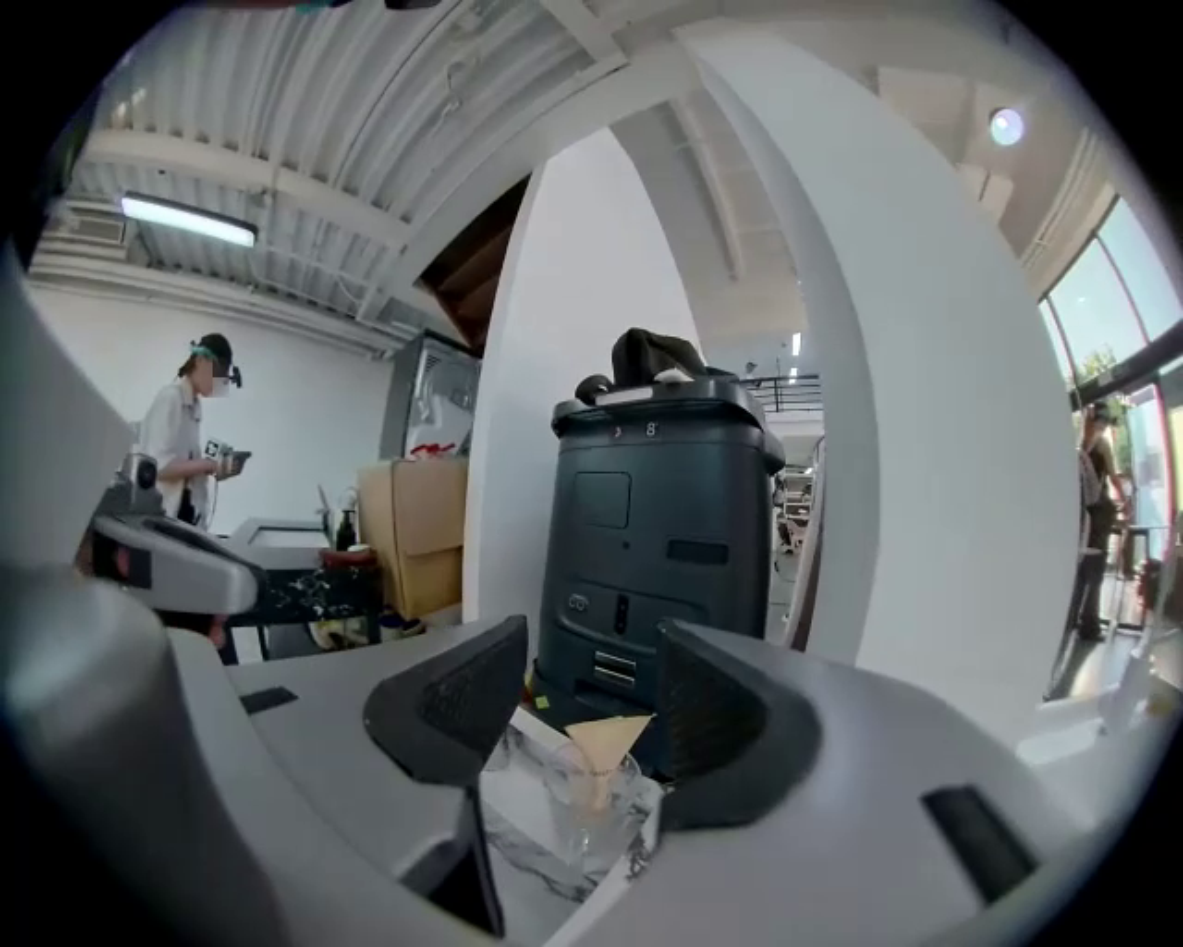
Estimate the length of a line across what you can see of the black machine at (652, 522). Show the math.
Physical size ≈ 51.1 cm
Edge pixels: (550, 516), (772, 531)
Size in the image = √((772 - 550)² + (531 - 516)²) = 223 px
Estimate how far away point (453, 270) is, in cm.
162.3
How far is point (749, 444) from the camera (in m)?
0.514
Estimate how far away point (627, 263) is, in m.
1.415
